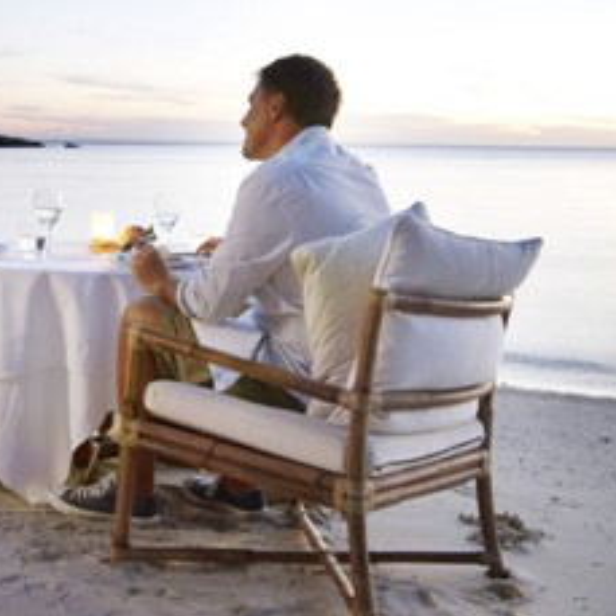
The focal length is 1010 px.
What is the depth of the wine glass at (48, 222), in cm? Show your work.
Edge pixels: (41, 190), (41, 255)
Real span ~ 27.0 cm
Span in pixels = 255 - 190 = 65 px
Distance = focal length * real span / span in pixels = 1010 * 27.0 / 65 = 419.5 cm
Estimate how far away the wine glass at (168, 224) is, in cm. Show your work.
Edge pixels: (170, 191), (165, 249)
Real span ~ 25.0 cm
Span in pixels = sqrt((170 - 165)**2 + (249 - 191)**2) = 58 px
Distance = focal length * real span / span in pixels = 1010 * 25.0 / 58 = 435.3 cm
